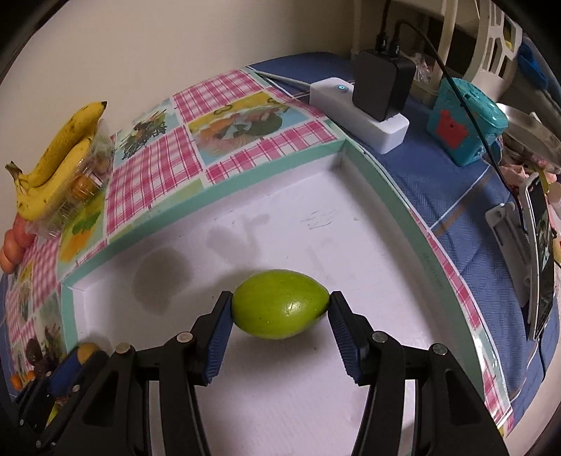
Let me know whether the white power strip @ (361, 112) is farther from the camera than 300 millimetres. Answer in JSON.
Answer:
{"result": false}
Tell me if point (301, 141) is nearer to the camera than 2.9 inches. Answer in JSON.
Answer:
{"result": false}
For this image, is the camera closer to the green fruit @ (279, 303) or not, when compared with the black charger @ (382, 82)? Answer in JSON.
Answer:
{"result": true}
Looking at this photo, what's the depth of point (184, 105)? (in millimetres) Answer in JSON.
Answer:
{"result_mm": 256}
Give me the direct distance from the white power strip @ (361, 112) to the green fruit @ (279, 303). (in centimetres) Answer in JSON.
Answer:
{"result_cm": 18.8}
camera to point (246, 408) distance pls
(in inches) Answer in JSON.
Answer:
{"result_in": 4.3}
